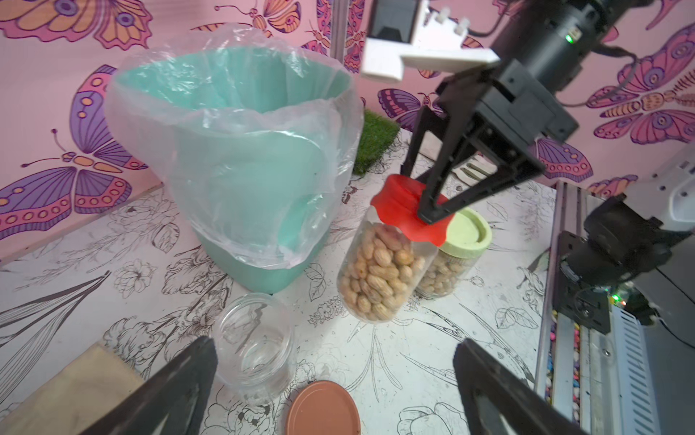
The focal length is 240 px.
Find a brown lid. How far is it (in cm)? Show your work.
Position in the image: (324, 410)
Endpoints: (290, 407), (356, 407)
Size in pixels = 356 − 290 = 66 px
True size ≈ 7.4 cm
Depth = focal length × true size ÷ size in pixels = 240 × 7.4 ÷ 66 = 26.9 cm
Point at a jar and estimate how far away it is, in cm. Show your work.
Position in the image: (469, 233)
Endpoints: (436, 297), (479, 214)
Size in pixels = √((479 − 436)² + (297 − 214)²) = 93 px
True size ≈ 12.8 cm
Depth = focal length × true size ÷ size in pixels = 240 × 12.8 ÷ 93 = 33.0 cm
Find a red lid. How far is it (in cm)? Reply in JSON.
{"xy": [396, 201], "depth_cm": 20.2}
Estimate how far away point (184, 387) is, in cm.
7.4
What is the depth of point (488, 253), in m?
0.464
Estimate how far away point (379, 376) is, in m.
0.315
